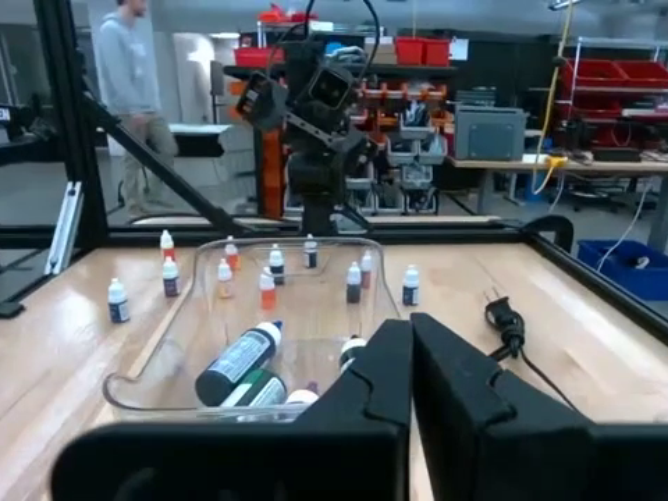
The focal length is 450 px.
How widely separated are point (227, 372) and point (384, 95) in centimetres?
200.0

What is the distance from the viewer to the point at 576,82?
3.313m

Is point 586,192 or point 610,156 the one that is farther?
point 586,192

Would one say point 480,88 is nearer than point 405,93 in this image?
No

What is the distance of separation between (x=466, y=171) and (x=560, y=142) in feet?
2.067

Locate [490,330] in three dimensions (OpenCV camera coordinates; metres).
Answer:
(0.168, 0.086, 0.471)

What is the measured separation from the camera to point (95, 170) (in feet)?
2.271

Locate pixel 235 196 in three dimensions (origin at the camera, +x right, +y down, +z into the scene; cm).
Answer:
(-59.0, -32.4, 277.6)

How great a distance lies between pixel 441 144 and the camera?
2221 millimetres

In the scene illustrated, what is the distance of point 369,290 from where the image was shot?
0.568m

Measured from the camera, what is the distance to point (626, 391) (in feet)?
1.200

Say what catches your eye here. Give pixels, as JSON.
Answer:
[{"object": "person", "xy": [127, 56]}]

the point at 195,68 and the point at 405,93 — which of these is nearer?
the point at 405,93

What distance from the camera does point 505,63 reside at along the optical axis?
3785 millimetres

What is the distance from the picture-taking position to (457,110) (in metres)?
2.186

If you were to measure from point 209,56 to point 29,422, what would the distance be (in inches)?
177.89

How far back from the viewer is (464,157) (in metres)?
2.236

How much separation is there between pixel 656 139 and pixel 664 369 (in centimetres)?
367.1
